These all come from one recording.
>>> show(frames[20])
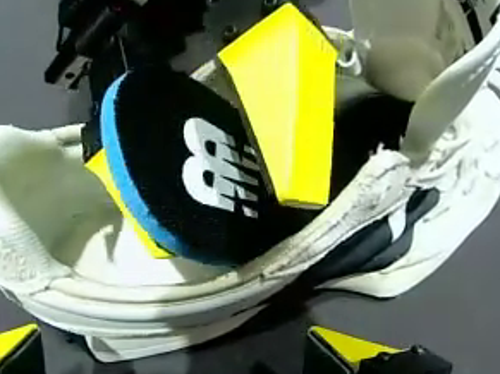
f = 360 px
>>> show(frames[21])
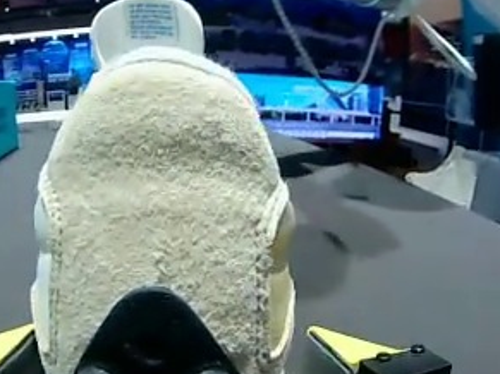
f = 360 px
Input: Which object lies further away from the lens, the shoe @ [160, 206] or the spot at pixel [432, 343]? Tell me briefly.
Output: The farther one is the spot at pixel [432, 343].
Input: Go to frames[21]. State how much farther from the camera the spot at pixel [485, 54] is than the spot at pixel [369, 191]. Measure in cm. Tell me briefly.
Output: My estimate is 62.5 cm.
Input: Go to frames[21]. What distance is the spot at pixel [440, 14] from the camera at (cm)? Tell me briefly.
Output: 398.7 cm, roughly.
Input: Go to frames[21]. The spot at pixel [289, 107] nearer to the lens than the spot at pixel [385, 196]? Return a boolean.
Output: false
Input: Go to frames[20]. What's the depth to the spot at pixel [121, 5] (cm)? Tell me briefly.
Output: I'd say 11.4 cm.
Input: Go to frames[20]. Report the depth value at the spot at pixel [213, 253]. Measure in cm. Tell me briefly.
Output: Looks like 8.8 cm.
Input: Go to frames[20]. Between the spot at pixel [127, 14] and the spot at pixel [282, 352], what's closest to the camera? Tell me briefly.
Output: The spot at pixel [127, 14] is nearer.
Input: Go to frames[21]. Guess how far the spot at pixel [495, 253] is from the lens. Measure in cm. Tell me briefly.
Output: Its depth is about 26.9 cm.
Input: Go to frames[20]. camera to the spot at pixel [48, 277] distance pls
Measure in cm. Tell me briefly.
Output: Its depth is about 8.4 cm.
